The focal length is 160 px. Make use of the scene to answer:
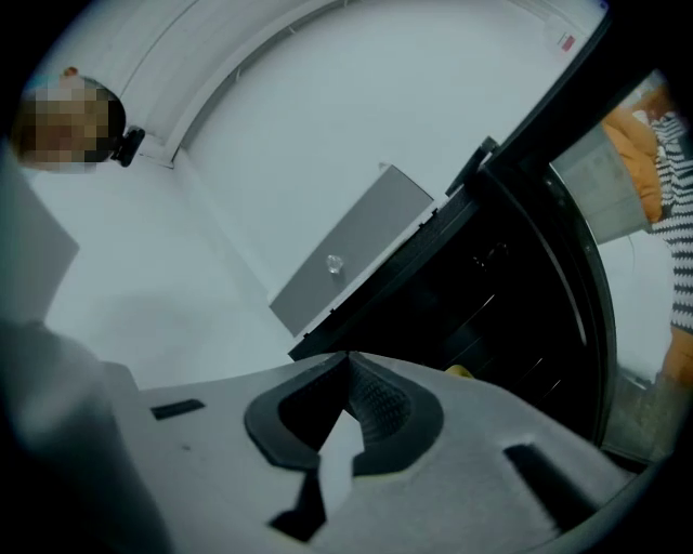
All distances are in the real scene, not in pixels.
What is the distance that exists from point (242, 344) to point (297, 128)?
2.950ft

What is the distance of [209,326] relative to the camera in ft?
1.462

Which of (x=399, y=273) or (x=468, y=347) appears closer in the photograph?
(x=399, y=273)

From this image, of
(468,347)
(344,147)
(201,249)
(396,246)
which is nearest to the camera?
(396,246)

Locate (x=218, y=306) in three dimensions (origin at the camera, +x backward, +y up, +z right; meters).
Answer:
(-0.523, -0.120, -0.498)

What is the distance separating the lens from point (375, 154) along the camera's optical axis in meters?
0.490

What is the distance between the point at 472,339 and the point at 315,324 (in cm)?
48.5

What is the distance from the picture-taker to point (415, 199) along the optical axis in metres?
0.151

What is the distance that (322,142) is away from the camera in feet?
1.735

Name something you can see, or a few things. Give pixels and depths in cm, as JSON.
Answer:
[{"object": "white box", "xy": [352, 254], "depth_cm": 17.8}]

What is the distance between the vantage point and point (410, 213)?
15.5 cm

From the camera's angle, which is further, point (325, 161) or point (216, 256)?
point (216, 256)

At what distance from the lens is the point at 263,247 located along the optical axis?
2.048ft

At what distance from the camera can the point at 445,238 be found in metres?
0.169

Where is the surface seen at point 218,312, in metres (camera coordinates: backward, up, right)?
(-0.508, -0.137, -0.485)

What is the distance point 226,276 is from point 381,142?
2.772ft

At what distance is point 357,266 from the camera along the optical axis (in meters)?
0.178

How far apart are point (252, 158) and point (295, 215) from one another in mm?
421
